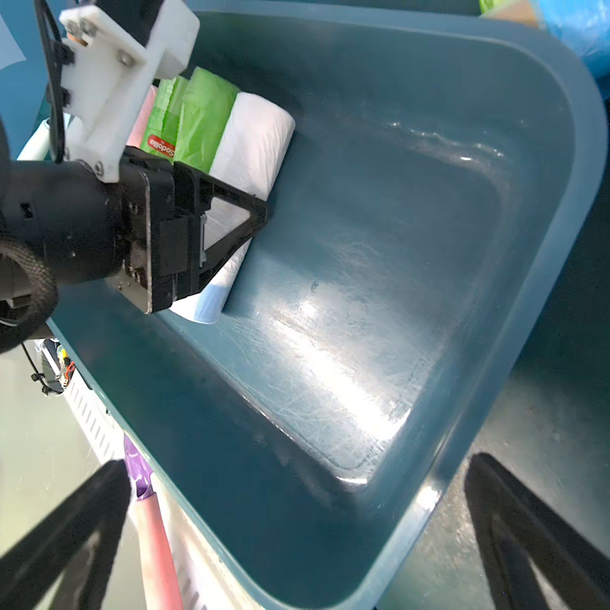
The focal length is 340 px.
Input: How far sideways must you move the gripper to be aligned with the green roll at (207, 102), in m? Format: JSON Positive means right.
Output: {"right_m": -0.060}
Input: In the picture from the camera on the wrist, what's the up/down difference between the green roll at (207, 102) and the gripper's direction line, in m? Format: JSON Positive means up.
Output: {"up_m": 0.091}
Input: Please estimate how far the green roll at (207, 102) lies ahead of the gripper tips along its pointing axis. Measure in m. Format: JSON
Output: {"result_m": 0.212}
